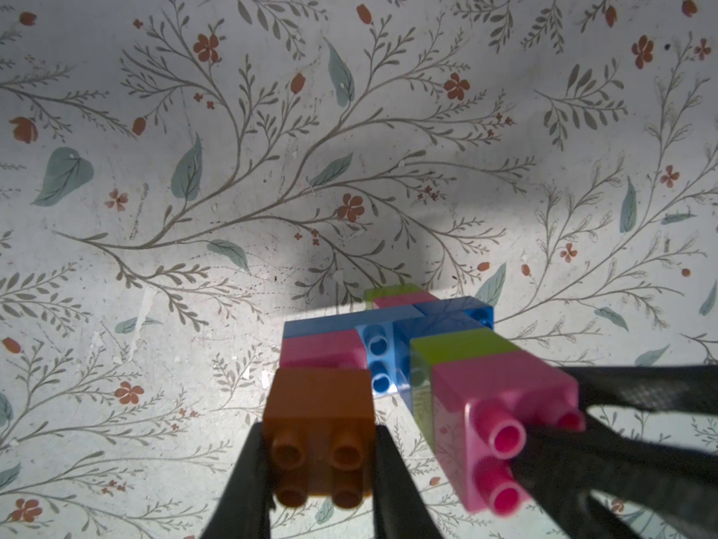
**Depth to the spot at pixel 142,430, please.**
17.0 centimeters.

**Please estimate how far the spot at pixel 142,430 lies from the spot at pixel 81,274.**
9.1 centimeters.

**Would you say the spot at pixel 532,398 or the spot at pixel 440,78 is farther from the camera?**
The spot at pixel 440,78.

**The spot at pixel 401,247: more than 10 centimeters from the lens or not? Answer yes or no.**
Yes.

